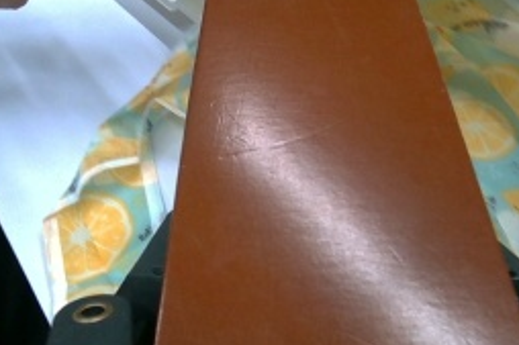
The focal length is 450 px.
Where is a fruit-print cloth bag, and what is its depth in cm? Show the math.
Pixel: (103, 223)
Opposite edges: (86, 155), (161, 199)
Apparent size = √((161 − 86)² + (199 − 155)²) = 87 px
Actual size ≈ 4.5 cm
Depth = focal length × actual size ÷ apparent size = 450 × 4.5 ÷ 87 = 23.3 cm
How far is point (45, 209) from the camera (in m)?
0.233
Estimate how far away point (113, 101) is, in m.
0.282
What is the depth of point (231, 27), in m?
0.111
